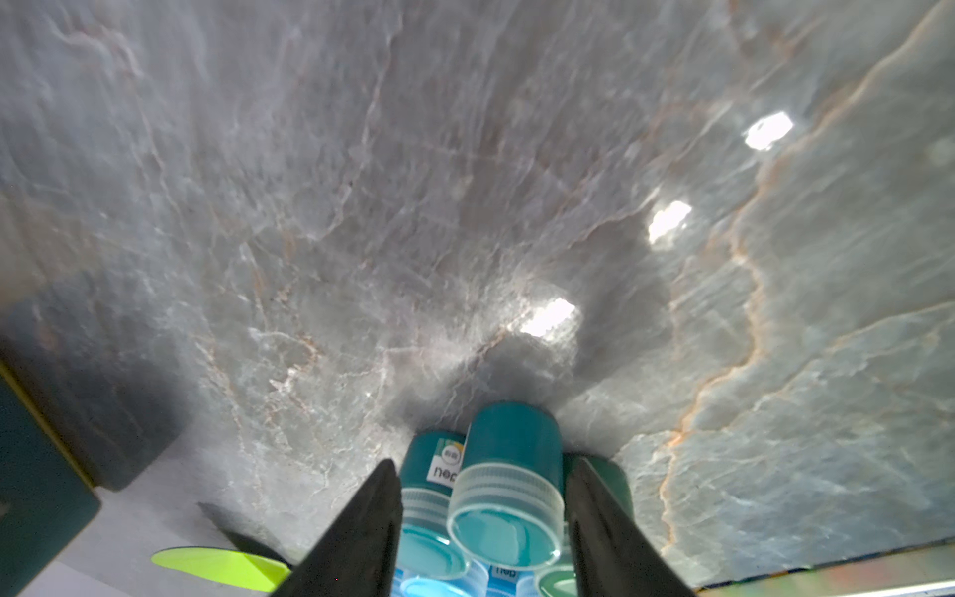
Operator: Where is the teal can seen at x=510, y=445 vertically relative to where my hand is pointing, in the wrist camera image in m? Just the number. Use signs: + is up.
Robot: +0.005
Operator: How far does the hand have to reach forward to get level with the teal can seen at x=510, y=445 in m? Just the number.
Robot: 0.008
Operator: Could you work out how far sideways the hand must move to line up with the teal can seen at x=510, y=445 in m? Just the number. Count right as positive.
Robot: +0.009
